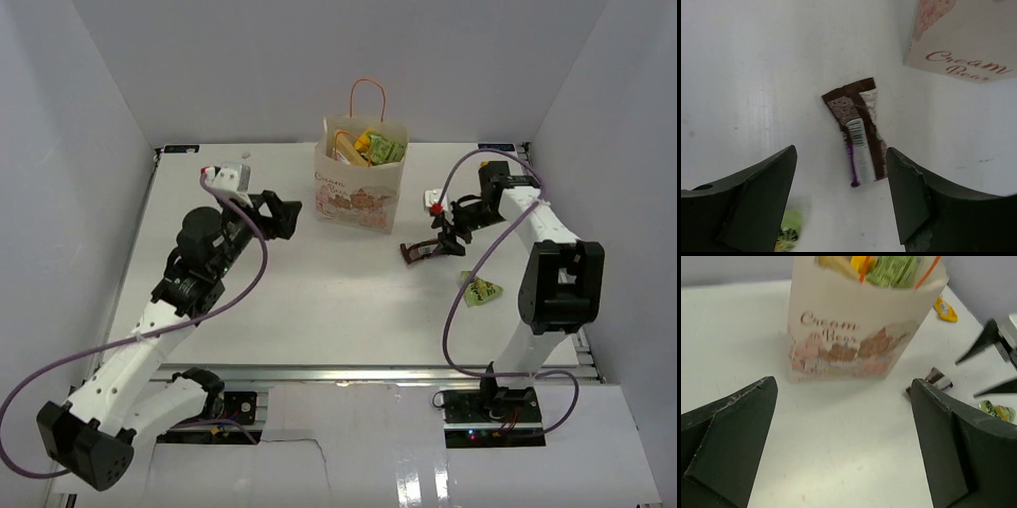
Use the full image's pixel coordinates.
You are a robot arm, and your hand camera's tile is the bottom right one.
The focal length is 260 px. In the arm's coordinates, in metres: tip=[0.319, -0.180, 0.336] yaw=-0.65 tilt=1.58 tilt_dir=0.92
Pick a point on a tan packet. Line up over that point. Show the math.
Tan packet: pixel (834, 258)
Where the gripper would land: (790, 494)
Error right in the image ≈ -0.001 m
Error up in the image ≈ 0.262 m
Image right, in the arm's axes = (cos(yaw), sin(yaw)) = (cos(-0.65), sin(-0.65)) = (0.796, -0.605)
Image up, in the arm's axes = (-sin(yaw), cos(yaw)) = (0.605, 0.796)
Move = error right * image right + error up * image up = -0.001 * (0.796, -0.605) + 0.262 * (0.605, 0.796) = (0.158, 0.209) m
Target = tip + move = (0.319, -0.180) + (0.158, 0.209) = (0.477, 0.029) m
Distance to move = sqrt(0.158^2 + 0.209^2) = 0.262 m
Lined up already (within 0.02 m)? 0.262 >= 0.02, so no
